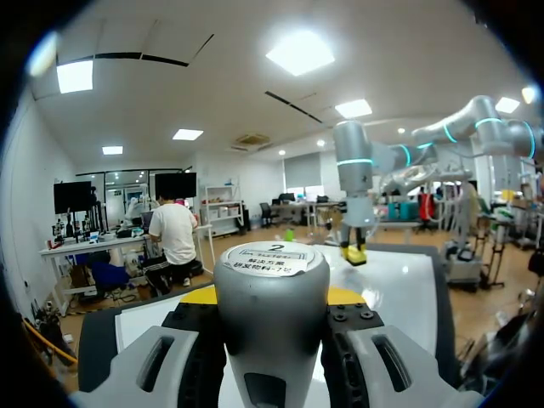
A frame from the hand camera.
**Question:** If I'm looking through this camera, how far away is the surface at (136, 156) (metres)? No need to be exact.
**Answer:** ~4.0m

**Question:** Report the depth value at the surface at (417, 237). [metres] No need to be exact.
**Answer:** ~2.9m

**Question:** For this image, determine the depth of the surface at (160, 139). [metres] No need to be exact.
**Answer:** ~3.4m

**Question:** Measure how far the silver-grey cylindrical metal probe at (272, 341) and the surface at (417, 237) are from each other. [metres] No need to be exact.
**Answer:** ~4.1m

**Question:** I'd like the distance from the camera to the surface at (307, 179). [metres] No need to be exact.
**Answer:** ~5.8m

